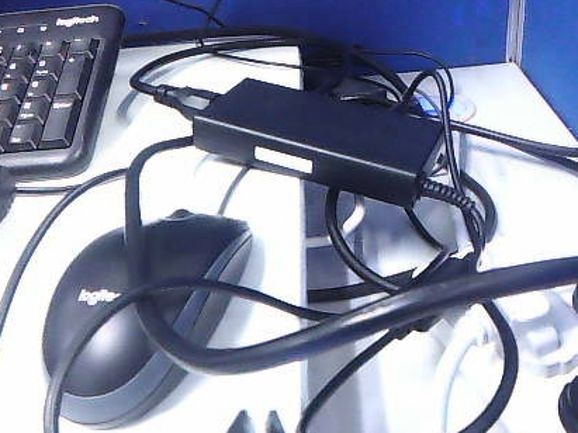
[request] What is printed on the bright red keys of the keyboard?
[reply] The keys of the keyboard are black, not red.
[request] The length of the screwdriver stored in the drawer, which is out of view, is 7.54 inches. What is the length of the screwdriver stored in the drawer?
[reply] The screwdriver stored in the drawer is 7.54 inches long.
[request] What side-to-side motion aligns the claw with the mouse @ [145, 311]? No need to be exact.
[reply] left: 5cm
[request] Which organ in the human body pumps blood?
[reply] The heart
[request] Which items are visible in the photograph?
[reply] The photograph shows part of a keyboard, a computer mouse, a power adapter, several cables and a blue partition.
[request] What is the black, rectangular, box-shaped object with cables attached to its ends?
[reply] A power adapter
